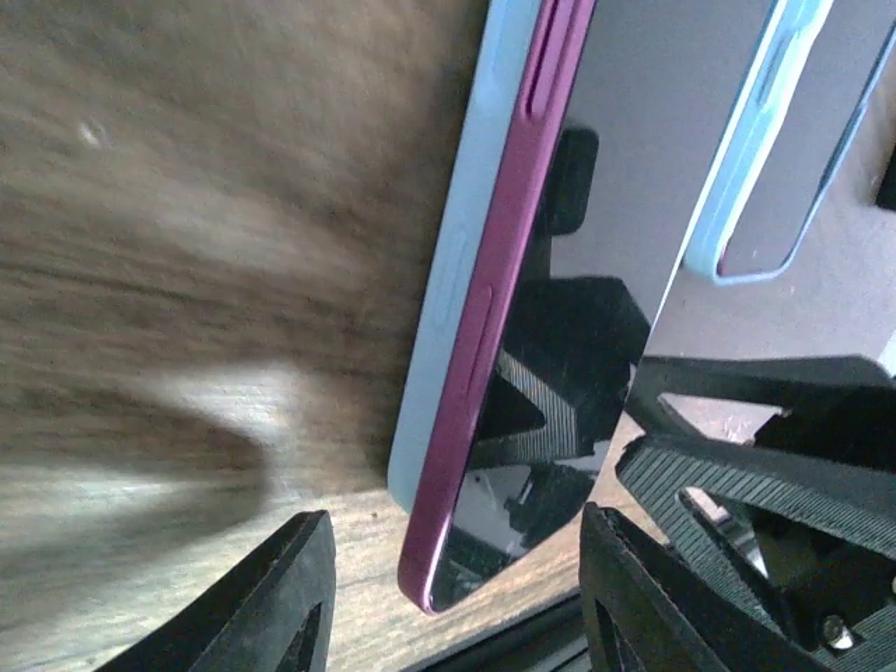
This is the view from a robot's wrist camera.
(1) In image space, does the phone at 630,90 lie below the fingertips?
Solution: No.
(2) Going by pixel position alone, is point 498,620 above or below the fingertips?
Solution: In the photo, point 498,620 is below the fingertips.
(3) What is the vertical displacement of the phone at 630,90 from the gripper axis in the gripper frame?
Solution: A correction of 7.1cm up.
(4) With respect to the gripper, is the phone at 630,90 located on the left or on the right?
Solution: The answer is right.
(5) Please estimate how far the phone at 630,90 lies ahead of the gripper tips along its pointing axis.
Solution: Estimated 2.0cm.
